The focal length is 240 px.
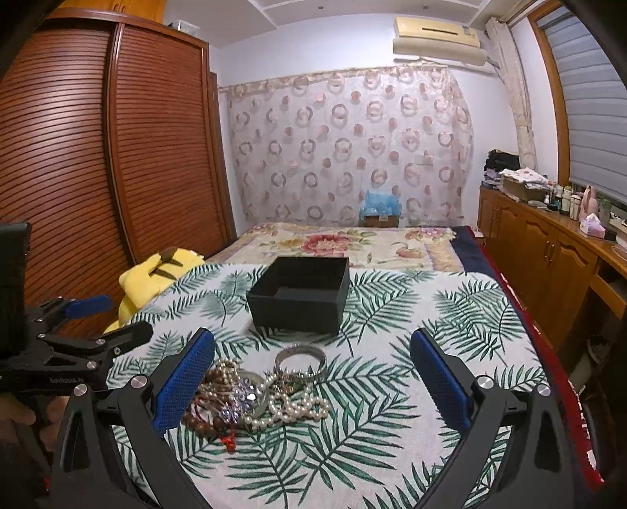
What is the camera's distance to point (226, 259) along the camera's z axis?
115.4cm

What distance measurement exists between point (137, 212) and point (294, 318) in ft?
3.044

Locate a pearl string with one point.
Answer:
(294, 407)

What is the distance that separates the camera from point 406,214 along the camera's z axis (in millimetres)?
2080

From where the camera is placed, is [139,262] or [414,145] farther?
[414,145]

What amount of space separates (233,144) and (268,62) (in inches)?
37.41

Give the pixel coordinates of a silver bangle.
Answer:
(301, 357)

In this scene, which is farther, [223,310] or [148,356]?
[223,310]

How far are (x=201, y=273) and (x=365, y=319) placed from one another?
1.294ft

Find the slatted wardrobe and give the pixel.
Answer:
(98, 157)

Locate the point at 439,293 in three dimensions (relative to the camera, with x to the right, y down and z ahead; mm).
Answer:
(212, 50, 364)

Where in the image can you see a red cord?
[229, 441]

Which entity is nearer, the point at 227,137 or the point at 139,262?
the point at 139,262

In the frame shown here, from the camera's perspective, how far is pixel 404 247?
48.61 inches

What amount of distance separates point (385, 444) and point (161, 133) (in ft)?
4.361

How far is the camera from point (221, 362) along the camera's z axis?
276mm

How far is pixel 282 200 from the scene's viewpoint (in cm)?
231.3

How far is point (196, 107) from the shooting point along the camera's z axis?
42.31 inches

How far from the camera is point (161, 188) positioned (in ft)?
3.107

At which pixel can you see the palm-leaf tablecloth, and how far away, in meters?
(412, 313), 0.332 meters

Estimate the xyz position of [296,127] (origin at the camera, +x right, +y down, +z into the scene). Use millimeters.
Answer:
(-146, -1260, 1970)

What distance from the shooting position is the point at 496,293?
1.097 ft
